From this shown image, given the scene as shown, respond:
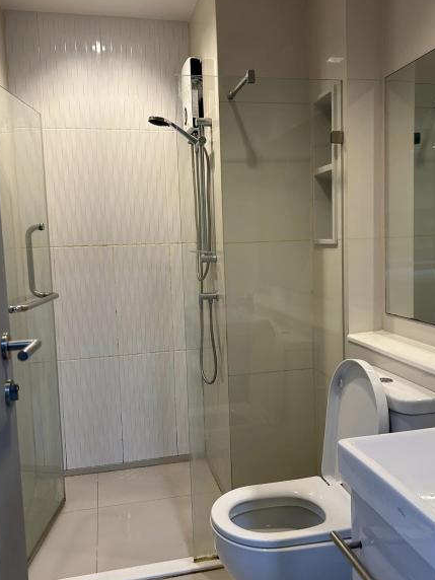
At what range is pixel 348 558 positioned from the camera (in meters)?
1.16

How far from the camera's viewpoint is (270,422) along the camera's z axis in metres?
2.36

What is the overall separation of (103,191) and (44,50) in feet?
2.66

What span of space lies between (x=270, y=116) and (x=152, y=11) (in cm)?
117

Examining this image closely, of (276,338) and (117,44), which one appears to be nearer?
(276,338)

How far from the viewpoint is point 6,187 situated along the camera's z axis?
2.15 meters

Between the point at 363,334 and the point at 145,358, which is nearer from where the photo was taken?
the point at 363,334

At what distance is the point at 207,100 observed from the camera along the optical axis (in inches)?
85.2

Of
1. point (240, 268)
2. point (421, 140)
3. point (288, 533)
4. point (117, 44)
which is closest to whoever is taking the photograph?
point (288, 533)

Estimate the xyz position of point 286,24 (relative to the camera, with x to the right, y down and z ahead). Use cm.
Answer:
(33, -125, 241)

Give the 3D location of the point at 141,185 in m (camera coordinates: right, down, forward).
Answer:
(-0.44, -0.61, 2.98)

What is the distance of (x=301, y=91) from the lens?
220cm

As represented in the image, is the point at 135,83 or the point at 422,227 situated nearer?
the point at 422,227

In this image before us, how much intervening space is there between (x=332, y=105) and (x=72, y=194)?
1515 millimetres

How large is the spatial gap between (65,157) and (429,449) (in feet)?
7.95

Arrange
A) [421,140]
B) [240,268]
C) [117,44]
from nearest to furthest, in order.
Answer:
[421,140]
[240,268]
[117,44]

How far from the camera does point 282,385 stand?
2.36m

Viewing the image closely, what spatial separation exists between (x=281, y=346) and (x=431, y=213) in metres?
0.86

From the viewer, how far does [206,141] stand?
2.21 meters

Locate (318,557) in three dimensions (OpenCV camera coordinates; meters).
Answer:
(0.30, 0.80, 1.54)

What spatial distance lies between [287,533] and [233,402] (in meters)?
0.81

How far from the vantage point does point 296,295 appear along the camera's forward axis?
2.32 meters

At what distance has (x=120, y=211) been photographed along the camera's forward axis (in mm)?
2971
